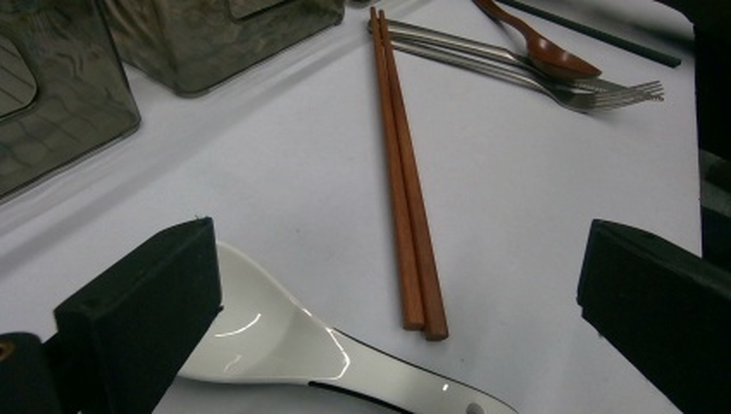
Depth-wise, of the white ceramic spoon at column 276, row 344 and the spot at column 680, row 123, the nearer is the white ceramic spoon at column 276, row 344.
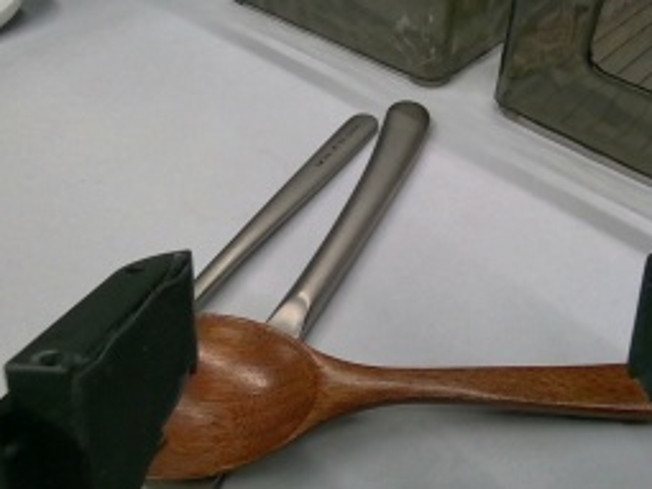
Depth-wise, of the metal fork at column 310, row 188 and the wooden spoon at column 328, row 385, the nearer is the wooden spoon.
